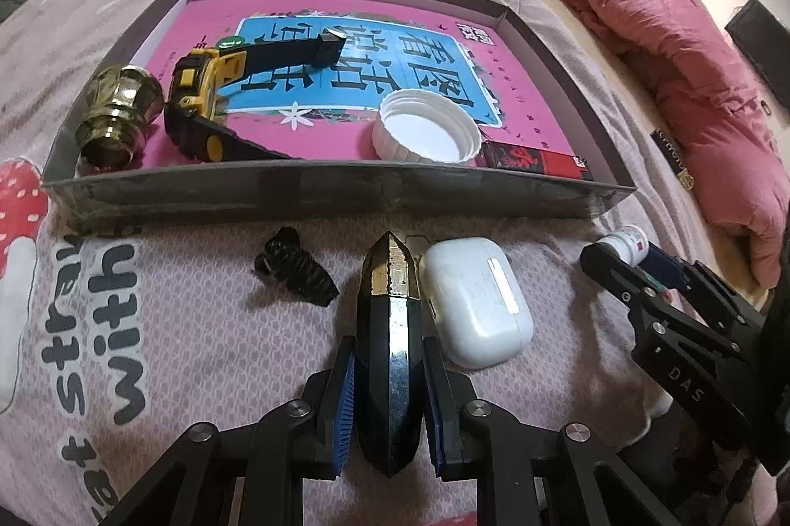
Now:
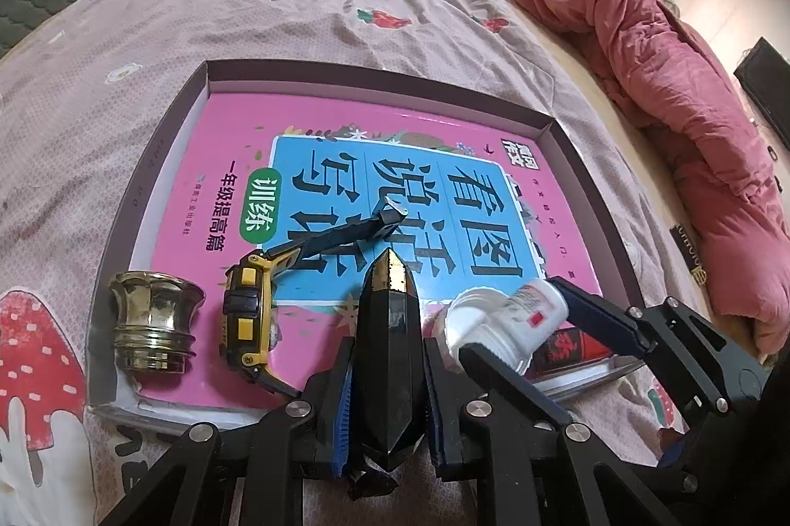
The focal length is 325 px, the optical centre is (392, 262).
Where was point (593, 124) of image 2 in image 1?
[558, 29]
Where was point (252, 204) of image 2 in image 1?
hidden
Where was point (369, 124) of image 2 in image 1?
[326, 7]
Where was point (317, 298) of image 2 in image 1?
[265, 105]
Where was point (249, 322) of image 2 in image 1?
[191, 71]
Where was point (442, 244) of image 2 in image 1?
[388, 75]
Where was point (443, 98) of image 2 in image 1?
out of view
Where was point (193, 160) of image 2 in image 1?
[171, 40]
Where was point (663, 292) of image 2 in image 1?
[644, 173]
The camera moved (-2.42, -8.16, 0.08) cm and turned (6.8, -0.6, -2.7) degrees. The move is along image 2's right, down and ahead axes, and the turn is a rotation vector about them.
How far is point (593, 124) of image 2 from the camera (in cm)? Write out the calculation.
In image 1: (558, 29)
Lens distortion: too large to triangulate
Estimated depth ≈ 33.7 cm
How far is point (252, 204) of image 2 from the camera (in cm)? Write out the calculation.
In image 1: hidden, so can't triangulate
Estimated depth ≈ 16.2 cm
